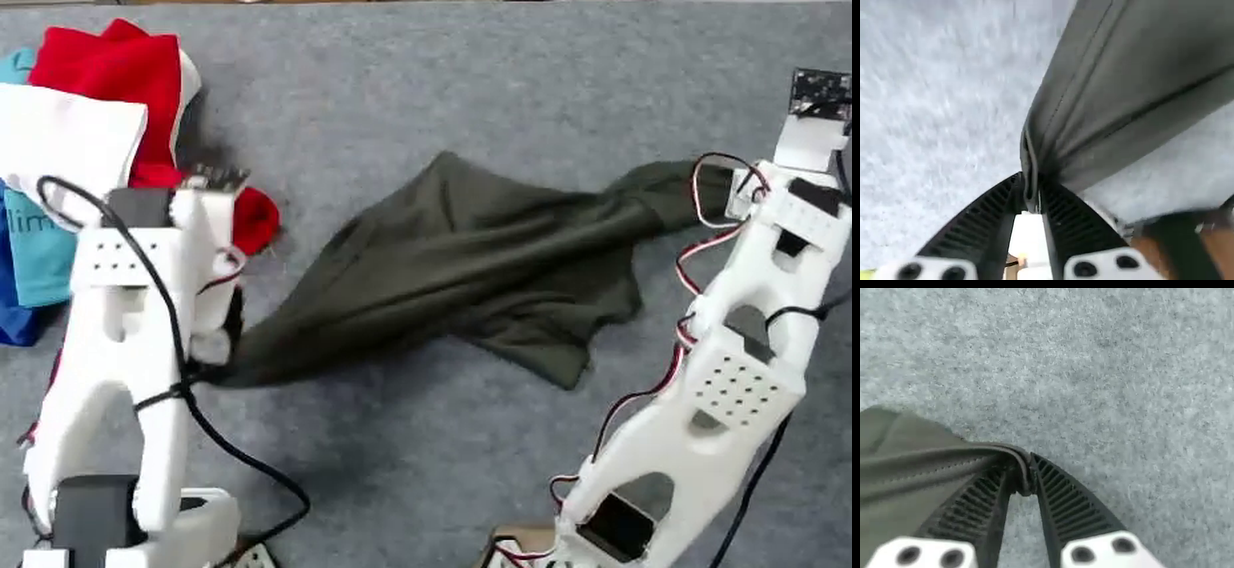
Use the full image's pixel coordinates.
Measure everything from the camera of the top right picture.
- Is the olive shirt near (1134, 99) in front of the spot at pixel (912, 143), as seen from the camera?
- Yes.
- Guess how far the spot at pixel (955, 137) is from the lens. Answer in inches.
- Maybe 8.3 in.
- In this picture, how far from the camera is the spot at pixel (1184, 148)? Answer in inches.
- Around 8.3 in.
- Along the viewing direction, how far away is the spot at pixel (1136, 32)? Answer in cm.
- Approximately 15.6 cm.
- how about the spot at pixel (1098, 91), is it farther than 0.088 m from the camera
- Yes.
